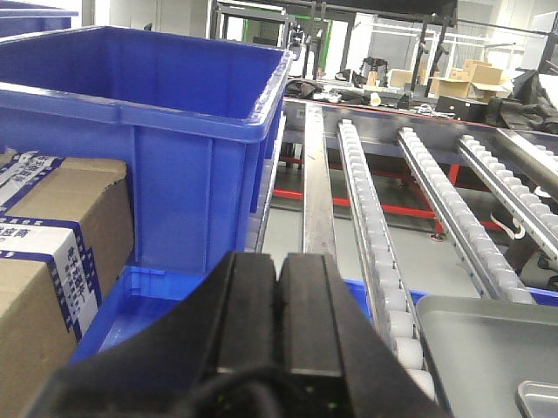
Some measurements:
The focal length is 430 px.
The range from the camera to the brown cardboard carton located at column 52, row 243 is 28 cm.
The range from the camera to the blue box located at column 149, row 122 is 34 cm.
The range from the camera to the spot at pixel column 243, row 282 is 10 cm.
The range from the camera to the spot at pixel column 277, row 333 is 8 cm.
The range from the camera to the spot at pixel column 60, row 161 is 37 cm.
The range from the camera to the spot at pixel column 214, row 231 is 40 cm.
